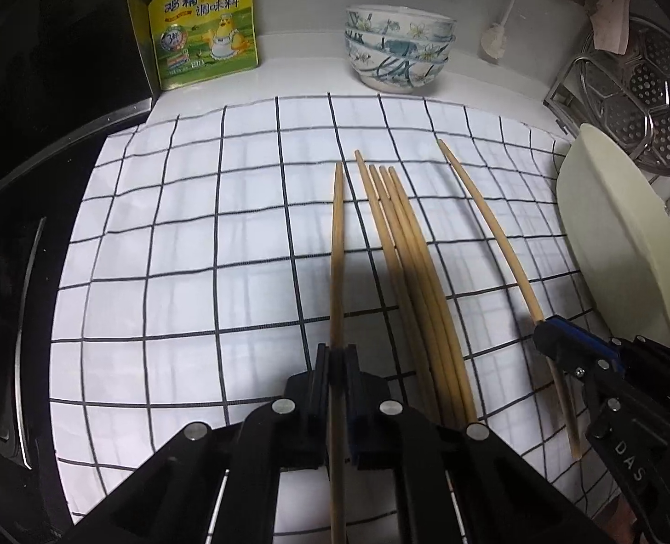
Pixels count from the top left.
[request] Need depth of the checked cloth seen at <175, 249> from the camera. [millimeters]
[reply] Depth: 157 millimeters.
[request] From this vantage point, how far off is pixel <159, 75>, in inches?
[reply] The depth is 9.0 inches.
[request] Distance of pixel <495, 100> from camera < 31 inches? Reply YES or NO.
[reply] YES
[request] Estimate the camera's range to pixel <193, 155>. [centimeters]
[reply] Around 18.9 centimeters.
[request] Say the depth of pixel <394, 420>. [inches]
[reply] Estimated at 2.7 inches.
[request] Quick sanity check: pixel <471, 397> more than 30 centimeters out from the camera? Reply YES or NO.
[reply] NO
